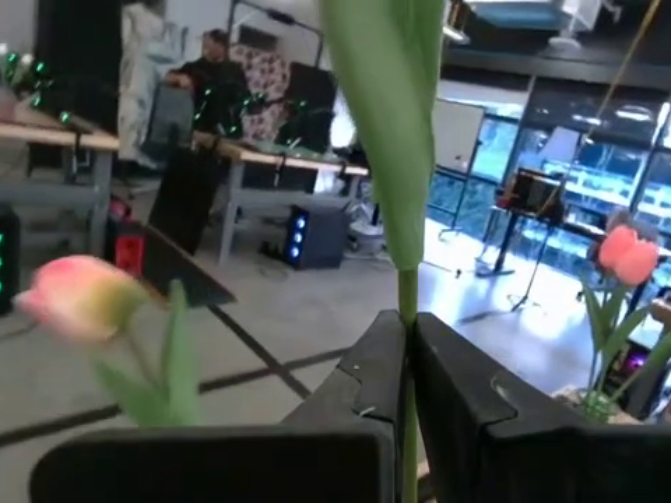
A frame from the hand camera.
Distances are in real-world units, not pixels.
Checking: how far is pixel column 478, row 397 from pixel column 469, row 101? Roughly is fine. Spell it out.
five hundred eighty-four centimetres
At what distance from the camera does pixel column 104, row 38 appear? Roughly is fine. Spell it out.
four hundred forty-three centimetres
Is distance camera to pixel column 287, row 331 smaller than 400 centimetres? (yes/no)
yes
In three-dimensional space, how far apart are pixel column 151, row 452 and pixel column 104, row 38? Roughly is fine. Spell it out.
five hundred thirty-one centimetres
For this image, determine the depth of pixel column 271, row 330. Roughly is fine. Spell it out.
two hundred sixty-three centimetres
If I drew a straight line from pixel column 271, row 330 to pixel column 599, row 180, how long would it be? Roughly is fine. Spell it out.
three hundred sixty-two centimetres
